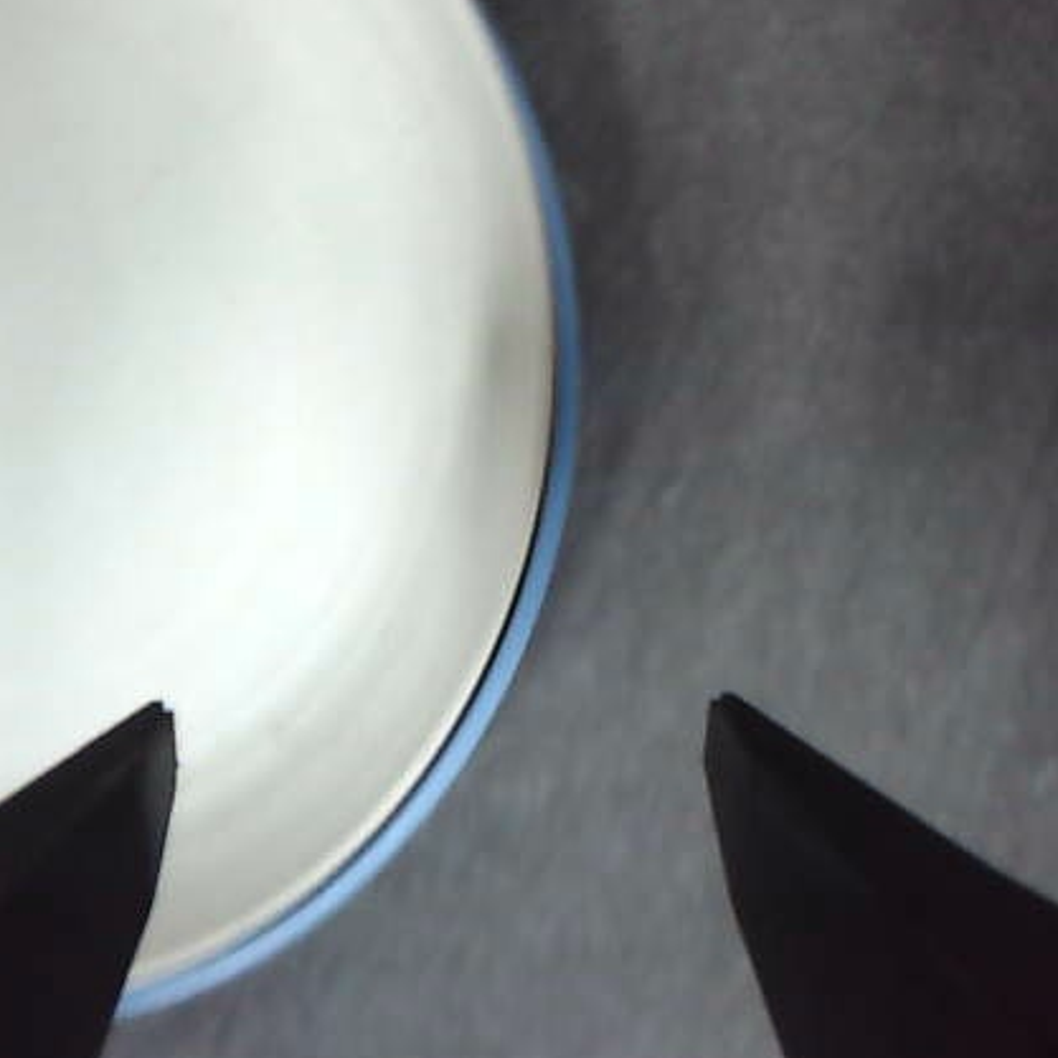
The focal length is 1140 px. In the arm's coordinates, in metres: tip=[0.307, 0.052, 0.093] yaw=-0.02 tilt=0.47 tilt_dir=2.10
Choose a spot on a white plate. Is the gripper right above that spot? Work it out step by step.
White plate: pixel (39, 366)
Going straight down, the gripper lands at: (549, 650)
Offset right in the image ≈ -0.089 m
Offset up in the image ≈ 0.048 m
Image right, in the arm's axes = (cos(yaw), sin(yaw)) = (cos(-0.02), sin(-0.02)) = (1.000, -0.020)
Image up, in the arm's axes = (-sin(yaw), cos(yaw)) = (0.020, 1.000)
Move = offset right × image right + offset up × image up = -0.089 × (1.000, -0.020) + 0.048 × (0.020, 1.000) = (-0.088, 0.050) m
Target = tip + move = (0.307, 0.052) + (-0.088, 0.050) = (0.219, 0.102) m
Distance to move = √((-0.088)² + 0.050²) = 0.101 m
Lined up (within 0.02 m)? 0.101 ≥ 0.02, so no
